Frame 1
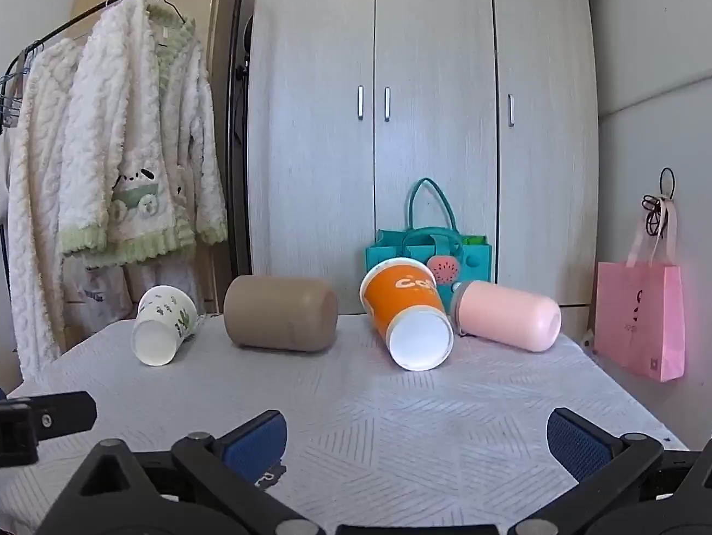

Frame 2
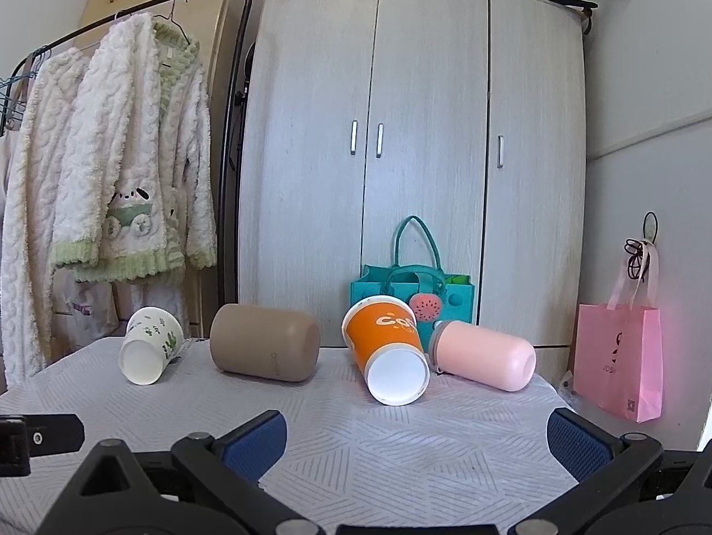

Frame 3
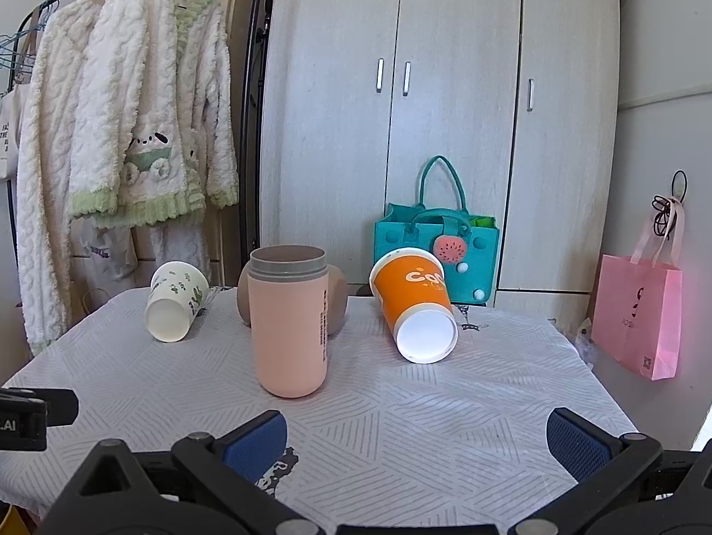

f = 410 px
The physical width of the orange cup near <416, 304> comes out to 2.7 inches.
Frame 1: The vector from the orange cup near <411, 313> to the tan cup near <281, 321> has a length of 4.9 inches.
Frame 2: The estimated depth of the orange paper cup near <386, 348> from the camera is 14.2 inches.
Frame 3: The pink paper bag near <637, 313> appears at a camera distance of 34.7 inches.
